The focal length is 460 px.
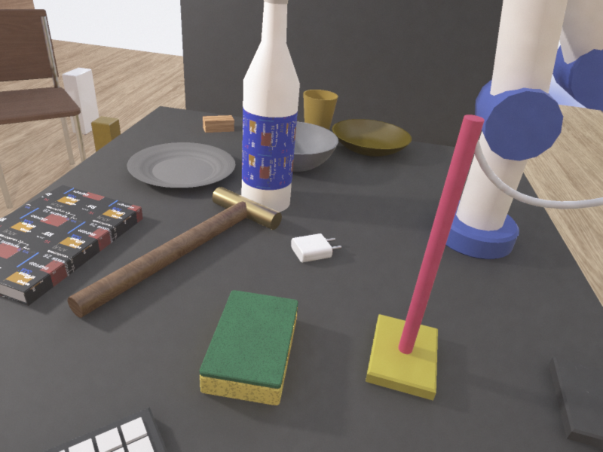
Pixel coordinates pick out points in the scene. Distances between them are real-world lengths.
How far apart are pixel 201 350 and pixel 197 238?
6.74 inches

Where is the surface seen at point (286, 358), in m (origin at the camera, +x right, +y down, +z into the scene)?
(-0.014, 0.123, 0.423)

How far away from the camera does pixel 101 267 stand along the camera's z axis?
55.0cm

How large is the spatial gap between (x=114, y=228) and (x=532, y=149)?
0.530 m

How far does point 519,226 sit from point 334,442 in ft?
1.626

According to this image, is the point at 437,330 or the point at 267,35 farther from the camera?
the point at 267,35

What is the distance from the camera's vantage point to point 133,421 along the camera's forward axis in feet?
1.208

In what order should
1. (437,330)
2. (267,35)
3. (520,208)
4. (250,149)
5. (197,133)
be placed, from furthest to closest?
(197,133) > (520,208) > (250,149) > (267,35) > (437,330)

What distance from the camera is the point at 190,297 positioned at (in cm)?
51.9

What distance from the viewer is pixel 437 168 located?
88.3cm

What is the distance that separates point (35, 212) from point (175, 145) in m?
0.286

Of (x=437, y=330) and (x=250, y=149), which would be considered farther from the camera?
(x=250, y=149)

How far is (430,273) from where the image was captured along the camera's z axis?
1.316 ft

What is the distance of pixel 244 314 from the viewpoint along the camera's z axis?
46.3 centimetres

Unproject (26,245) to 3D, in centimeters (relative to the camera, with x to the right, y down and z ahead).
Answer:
(-32.7, 2.3, 54.3)

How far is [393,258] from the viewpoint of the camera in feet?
2.032

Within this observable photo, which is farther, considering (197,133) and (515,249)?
(197,133)

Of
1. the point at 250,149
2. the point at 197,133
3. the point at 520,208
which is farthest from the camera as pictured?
the point at 197,133

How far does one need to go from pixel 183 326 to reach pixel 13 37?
246.4 centimetres

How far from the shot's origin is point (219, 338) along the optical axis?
1.420 feet

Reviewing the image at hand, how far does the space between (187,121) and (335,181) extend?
1.244 ft

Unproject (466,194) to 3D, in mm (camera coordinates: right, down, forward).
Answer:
(228, -43, 634)

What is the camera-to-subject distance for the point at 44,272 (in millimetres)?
506
